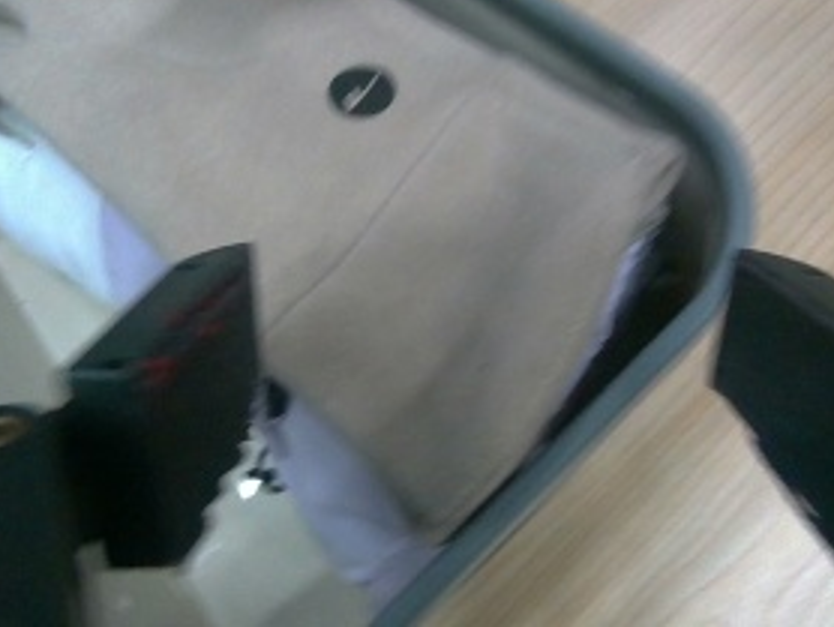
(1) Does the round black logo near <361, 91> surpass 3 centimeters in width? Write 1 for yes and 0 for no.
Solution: 0
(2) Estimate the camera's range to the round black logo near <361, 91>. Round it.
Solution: 15 centimeters
